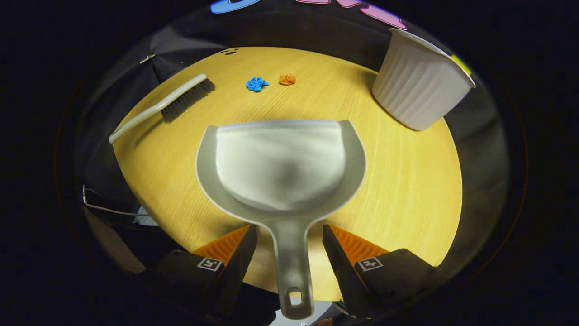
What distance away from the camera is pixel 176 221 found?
0.15m

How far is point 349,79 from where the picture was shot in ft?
1.01

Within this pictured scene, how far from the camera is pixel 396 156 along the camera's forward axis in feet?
0.69

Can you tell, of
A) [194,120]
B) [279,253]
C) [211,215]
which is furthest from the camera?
[194,120]

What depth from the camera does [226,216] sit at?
0.531ft

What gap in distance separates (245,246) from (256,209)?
5.9 centimetres

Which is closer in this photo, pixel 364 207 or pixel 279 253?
pixel 279 253

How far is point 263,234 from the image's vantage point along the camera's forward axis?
0.15 m

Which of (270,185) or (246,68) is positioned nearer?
(270,185)

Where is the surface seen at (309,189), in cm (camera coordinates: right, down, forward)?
(2.3, 3.3, 17.4)

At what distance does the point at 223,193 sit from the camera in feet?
0.53

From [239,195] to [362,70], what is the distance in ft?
1.84

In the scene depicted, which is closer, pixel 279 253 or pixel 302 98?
pixel 279 253

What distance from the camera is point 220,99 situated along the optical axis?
24.9 centimetres

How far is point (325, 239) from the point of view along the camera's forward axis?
12.9cm

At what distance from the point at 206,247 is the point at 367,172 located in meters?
0.22

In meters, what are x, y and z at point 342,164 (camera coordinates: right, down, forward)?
(0.069, -0.003, 0.185)

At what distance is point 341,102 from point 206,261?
0.34 m

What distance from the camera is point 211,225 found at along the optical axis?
155 millimetres

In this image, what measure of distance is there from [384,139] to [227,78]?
1.328ft

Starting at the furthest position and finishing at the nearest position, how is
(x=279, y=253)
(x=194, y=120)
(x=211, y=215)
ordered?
(x=194, y=120) > (x=211, y=215) > (x=279, y=253)

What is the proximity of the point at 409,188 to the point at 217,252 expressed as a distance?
28.3cm

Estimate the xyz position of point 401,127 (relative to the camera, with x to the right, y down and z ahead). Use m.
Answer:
(0.251, -0.101, 0.243)
